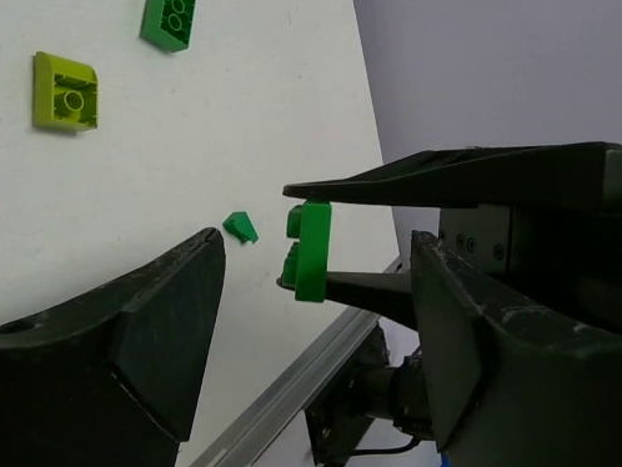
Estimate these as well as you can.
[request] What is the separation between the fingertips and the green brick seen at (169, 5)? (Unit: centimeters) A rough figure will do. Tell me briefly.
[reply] The green brick seen at (169, 5) lies roughly 32 centimeters from the fingertips.
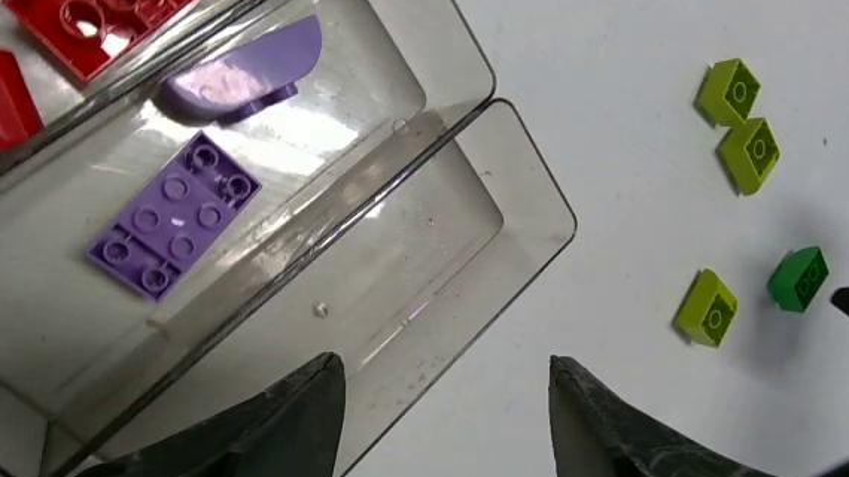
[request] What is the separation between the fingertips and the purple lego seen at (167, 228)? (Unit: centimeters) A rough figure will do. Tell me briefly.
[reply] The purple lego seen at (167, 228) lies roughly 14 centimeters from the fingertips.
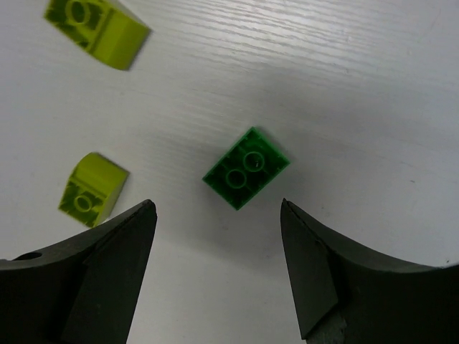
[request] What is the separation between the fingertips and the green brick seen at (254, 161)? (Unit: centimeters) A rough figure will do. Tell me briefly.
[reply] The green brick seen at (254, 161) lies roughly 4 centimeters from the fingertips.
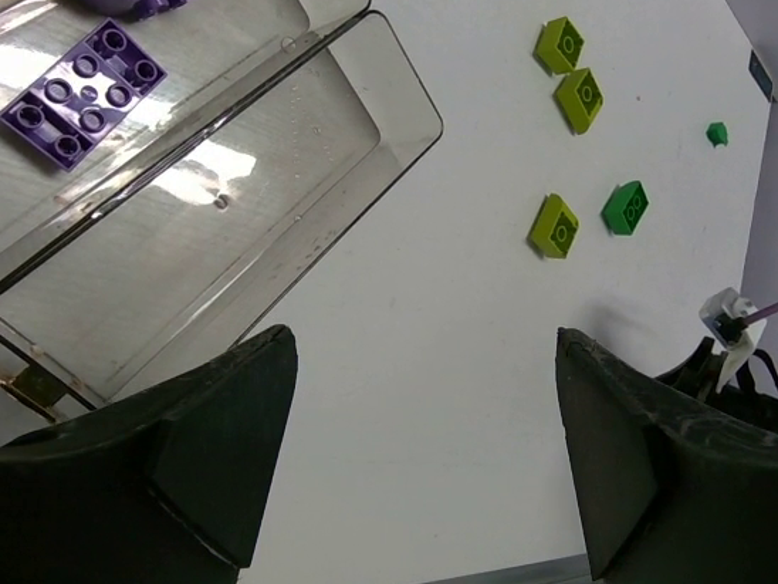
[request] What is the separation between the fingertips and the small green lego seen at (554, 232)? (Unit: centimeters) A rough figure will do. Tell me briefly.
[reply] The small green lego seen at (554, 232) lies roughly 34 centimeters from the fingertips.
